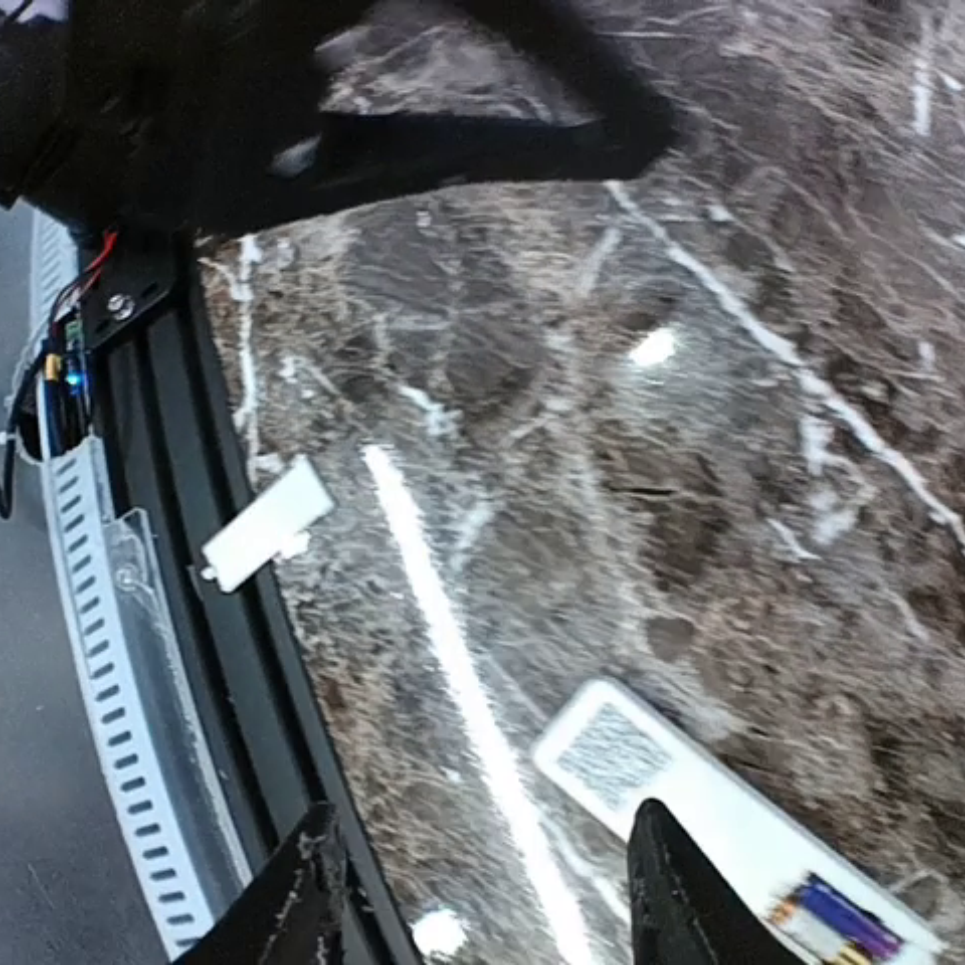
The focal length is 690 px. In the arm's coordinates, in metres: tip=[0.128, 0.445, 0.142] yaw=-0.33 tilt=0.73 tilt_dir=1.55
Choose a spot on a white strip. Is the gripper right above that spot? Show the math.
White strip: pixel (557, 903)
Going straight down, the gripper lands at: (584, 742)
Gap right in the image ≈ -0.012 m
Gap up in the image ≈ -0.061 m
Image right, in the arm's axes = (cos(yaw), sin(yaw)) = (cos(-0.33), sin(-0.33)) = (0.946, -0.324)
Image up, in the arm's axes = (-sin(yaw), cos(yaw)) = (0.324, 0.946)
Move = gap right * image right + gap up * image up = -0.012 * (0.946, -0.324) + (-0.061) * (0.324, 0.946) = (-0.031, -0.054) m
Goal = tip + move = (0.128, 0.445) + (-0.031, -0.054) = (0.097, 0.391) m
Length of the move = sqrt((-0.031)^2 + (-0.054)^2) = 0.062 m
Lined up (within 0.02 m)? 0.062 >= 0.02, so no
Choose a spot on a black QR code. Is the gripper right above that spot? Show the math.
Black QR code: pixel (616, 762)
Going straight down, the gripper lands at: (584, 742)
Gap right in the image ≈ 0.010 m
Gap up in the image ≈ -0.006 m
Image right, in the arm's axes = (cos(yaw), sin(yaw)) = (cos(-0.33), sin(-0.33)) = (0.946, -0.324)
Image up, in the arm's axes = (-sin(yaw), cos(yaw)) = (0.324, 0.946)
Move = gap right * image right + gap up * image up = 0.010 * (0.946, -0.324) + (-0.006) * (0.324, 0.946) = (0.008, -0.009) m
Goal = tip + move = (0.128, 0.445) + (0.008, -0.009) = (0.136, 0.436) m
Length of the move = sqrt(0.008^2 + (-0.009)^2) = 0.012 m
Lined up (within 0.02 m)? 0.012 < 0.02, so yes
